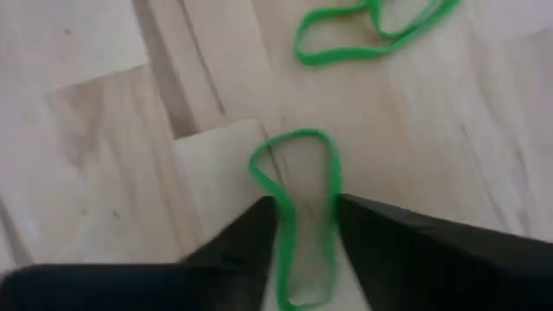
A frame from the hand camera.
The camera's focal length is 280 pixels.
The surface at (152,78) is 0.0 inches above the table.
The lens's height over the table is 4.0 inches.
